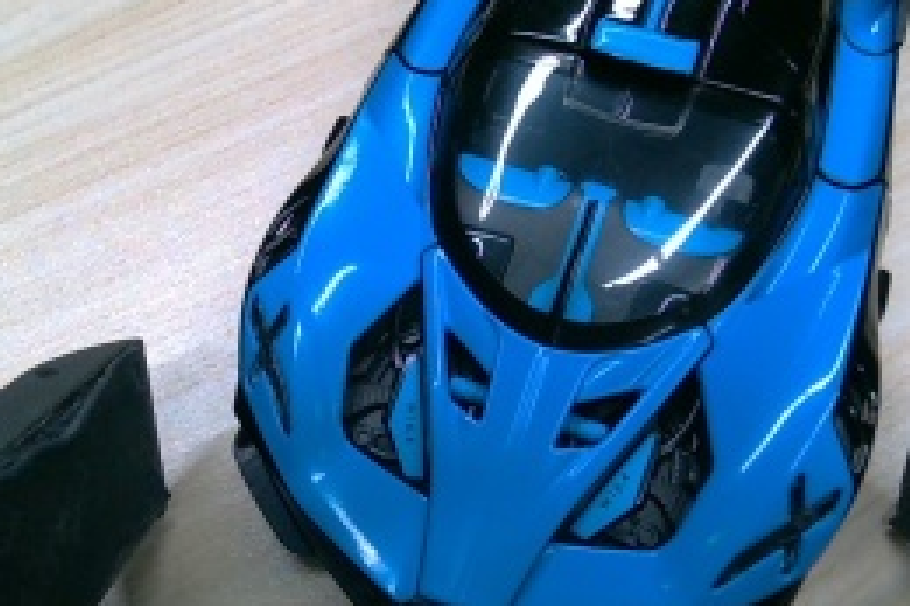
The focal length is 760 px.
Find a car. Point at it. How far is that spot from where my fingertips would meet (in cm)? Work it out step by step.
Where the fingertips would meet: at (526, 383), depth ≈ 11.4 cm
Car: at (558, 387), depth ≈ 8.2 cm
Forward = object depth − fingertip depth = 8.2 − 11.4 = -3.2 cm
Right of the fingertips ≈ 0.1 cm
Down from the fingertips ≈ -0.2 cm
Total distance = √(forward² + right² + down²) = √((-3.2)² + 0.1² + (-0.2)²) = 3.2 cm
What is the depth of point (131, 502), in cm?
8.0
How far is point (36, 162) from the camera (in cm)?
12.1
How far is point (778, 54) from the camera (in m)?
0.092
